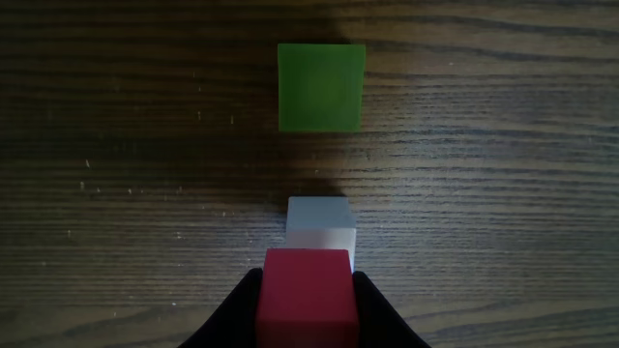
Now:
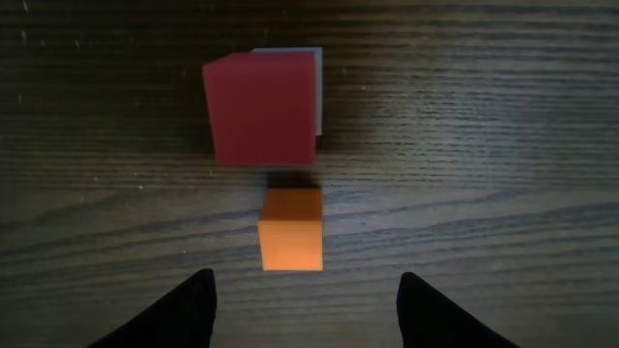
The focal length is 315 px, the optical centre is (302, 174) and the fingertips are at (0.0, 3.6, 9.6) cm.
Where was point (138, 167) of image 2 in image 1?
[174, 287]
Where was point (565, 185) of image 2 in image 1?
[551, 296]
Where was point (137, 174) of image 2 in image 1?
[172, 293]
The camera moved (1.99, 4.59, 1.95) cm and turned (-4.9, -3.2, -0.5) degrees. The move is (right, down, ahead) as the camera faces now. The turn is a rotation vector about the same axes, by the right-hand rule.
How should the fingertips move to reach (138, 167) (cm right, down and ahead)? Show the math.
In image 1: (174, 287)
Lens distortion: small
Corrected for the turn = (174, 287) rotated by (4.9, 3.2, 0.5) degrees = (196, 254)
Disparity in y = 254 - 167 = 87 px
Pixels from centre = 254 - 174 = 80 px
Depth = (focal length * move down - pixels from centre * move ahead) / disparity = (315 * 4.59 - 80 * 1.95) / 87 = (1445.85 - 156) / 87 = 1289.85 / 87 = 14.8 cm
Right of the camera = (x - centre x) * depth / focal length = (138 - 302) * 14.8 / 315 = -7.7 cm
Down from the camera = (y - centre y) * depth / focal length = (167 - 174) * 14.8 / 315 = -0.3 cm
From the fingertips = (right, down, depth) - fingertips = (-7.7, -0.3, 14.8) - (0.0, 3.6, 9.6) = (-7.7, -3.9, 5.2) cm
Between the fingers? no
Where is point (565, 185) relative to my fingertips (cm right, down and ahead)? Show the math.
In image 1: (551, 296)
Lens distortion: small
Corrected for the turn = (551, 296) rotated by (4.9, 3.2, 0.5) degrees = (572, 273)
Disparity in y = 273 - 185 = 88 px
Pixels from centre = 273 - 174 = 99 px
Depth = (focal length * move down - pixels from centre * move ahead) / disparity = (315 * 4.59 - 99 * 1.95) / 88 = (1445.85 - 193.05) / 88 = 1252.8 / 88 = 14.2 cm
Right of the camera ≈ 12.0 cm
Down from the camera ≈ 0.5 cm
From the fingertips = (right, down, depth) - fingertips = (12.0, 0.5, 14.2) - (0.0, 3.6, 9.6) = (12.0, -3.1, 4.6) cm
Between the fingers? no
